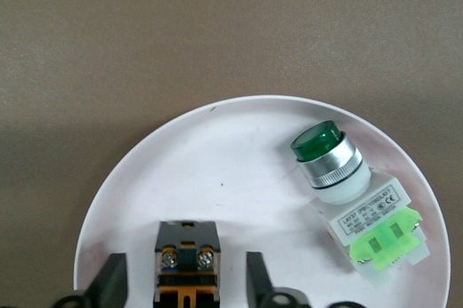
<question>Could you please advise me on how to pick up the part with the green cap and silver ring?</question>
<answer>Please grip it gently but firmly around its sides, avoiding pressing on the green cap.</answer>
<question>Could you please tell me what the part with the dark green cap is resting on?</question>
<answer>A pale round plate</answer>
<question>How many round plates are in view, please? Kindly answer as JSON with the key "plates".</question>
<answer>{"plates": 1}</answer>
<question>With depth held fixed, what translation aligns the gripper with the pale pink plate seen at (215, 159) (meters)?</question>
<answer>0.014 right; 0.051 up</answer>
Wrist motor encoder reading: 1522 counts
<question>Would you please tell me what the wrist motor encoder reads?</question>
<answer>1522 counts</answer>
<question>Relative to the gripper's current aim, how far over and up or down is the spot seen at (187, 290) (meters)?</question>
<answer>0.001 right; 0.002 down</answer>
